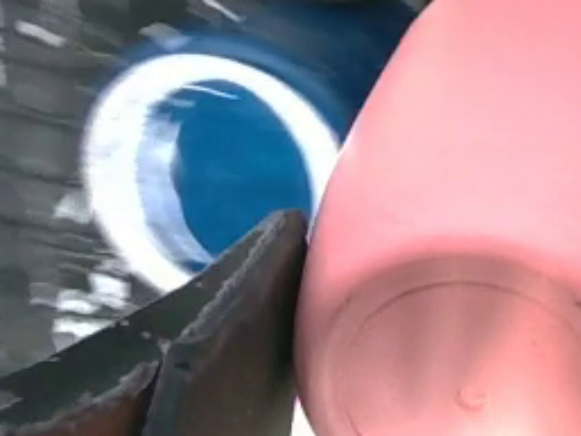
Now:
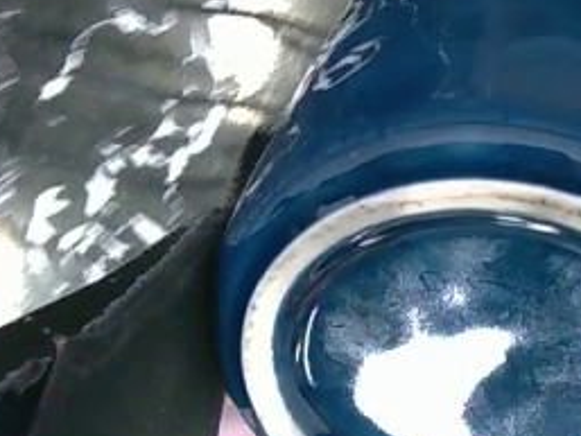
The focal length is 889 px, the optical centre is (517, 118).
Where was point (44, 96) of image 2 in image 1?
[58, 217]
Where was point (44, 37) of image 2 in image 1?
[55, 174]
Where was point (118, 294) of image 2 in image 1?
on the gripper
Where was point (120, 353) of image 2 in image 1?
on the gripper
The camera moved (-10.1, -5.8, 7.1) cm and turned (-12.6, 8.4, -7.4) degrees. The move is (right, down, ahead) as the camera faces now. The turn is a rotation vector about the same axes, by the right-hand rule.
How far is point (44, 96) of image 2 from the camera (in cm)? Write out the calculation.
Match in image 1: (58, 217)
Lens distortion: small
With the camera's turn undone = (58, 217) rotated by (12.6, -8.4, 7.4) degrees = (-123, -54)
Disparity in x = -123 - 44 = -167 px
Pixels from centre = -123 - 517 = -640 px
Depth = (focal length · move right - pixels from centre · move ahead) / disparity = (889 · (-10.1) - (-640) · 7.1) / (-167) = (-8978.9 - (-4544)) / (-167) = -4434.9 / (-167) = 26.6 cm
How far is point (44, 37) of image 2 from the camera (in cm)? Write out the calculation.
Match in image 1: (55, 174)
Lens distortion: small
With the camera's turn undone = (55, 174) rotated by (12.6, -8.4, 7.4) degrees = (-127, -103)
Disparity in x = -127 - 44 = -171 px
Pixels from centre = -127 - 517 = -644 px
Depth = (focal length · move right - pixels from centre · move ahead) / disparity = (889 · (-10.1) - (-644) · 7.1) / (-171) = (-8978.9 - (-4572.4)) / (-171) = -4406.5 / (-171) = 25.8 cm
